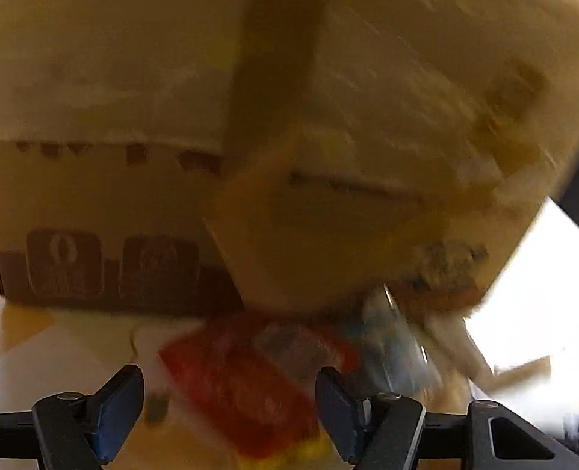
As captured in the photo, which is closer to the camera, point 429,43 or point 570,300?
point 429,43

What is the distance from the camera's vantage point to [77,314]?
0.695 ft

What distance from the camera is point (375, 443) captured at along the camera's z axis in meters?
0.080

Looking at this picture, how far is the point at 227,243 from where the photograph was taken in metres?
0.176

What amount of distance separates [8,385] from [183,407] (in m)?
0.082

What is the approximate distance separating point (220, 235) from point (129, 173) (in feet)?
0.145

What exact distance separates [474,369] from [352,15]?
0.200m

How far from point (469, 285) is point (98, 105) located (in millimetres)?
226

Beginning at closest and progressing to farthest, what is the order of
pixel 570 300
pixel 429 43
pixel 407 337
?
pixel 429 43, pixel 407 337, pixel 570 300

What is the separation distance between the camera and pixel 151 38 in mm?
141

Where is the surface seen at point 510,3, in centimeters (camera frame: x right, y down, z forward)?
(9.2, -9.4, 15.1)

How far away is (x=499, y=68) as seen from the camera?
0.563ft

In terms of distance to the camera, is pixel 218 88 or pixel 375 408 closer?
pixel 375 408

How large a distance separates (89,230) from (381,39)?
144 millimetres

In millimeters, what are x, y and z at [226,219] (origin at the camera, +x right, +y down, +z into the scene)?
(-26, -6, 182)

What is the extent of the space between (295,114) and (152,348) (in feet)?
0.426

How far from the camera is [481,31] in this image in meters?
0.158

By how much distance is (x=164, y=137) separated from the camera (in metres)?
0.165

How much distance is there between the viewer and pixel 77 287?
20.2cm

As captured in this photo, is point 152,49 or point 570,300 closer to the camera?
point 152,49

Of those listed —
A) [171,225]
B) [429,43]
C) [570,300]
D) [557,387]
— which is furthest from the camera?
[570,300]

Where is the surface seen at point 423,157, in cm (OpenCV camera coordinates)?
(5.9, -3.4, 18.9)

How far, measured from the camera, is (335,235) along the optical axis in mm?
201
